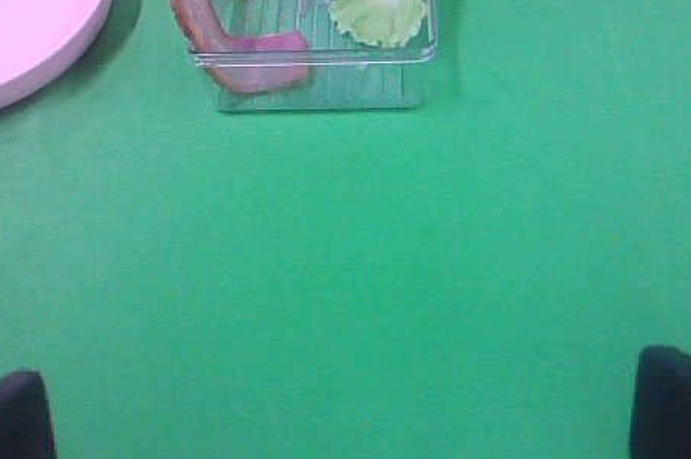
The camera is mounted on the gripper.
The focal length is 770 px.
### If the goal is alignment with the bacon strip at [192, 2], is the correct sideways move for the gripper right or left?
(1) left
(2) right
1

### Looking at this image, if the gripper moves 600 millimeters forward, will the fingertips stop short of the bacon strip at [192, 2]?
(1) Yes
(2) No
2

